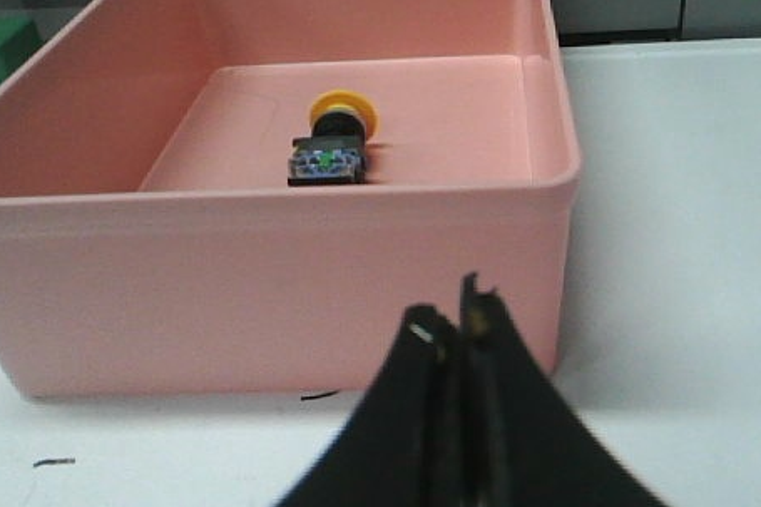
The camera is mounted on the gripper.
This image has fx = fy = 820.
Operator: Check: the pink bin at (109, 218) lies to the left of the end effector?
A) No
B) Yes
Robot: B)
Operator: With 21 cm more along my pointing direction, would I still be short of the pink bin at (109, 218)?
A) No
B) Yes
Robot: A)
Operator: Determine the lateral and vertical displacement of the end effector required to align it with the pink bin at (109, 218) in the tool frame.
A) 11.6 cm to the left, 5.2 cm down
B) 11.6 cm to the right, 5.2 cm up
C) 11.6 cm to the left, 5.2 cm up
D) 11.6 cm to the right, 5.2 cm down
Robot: A)
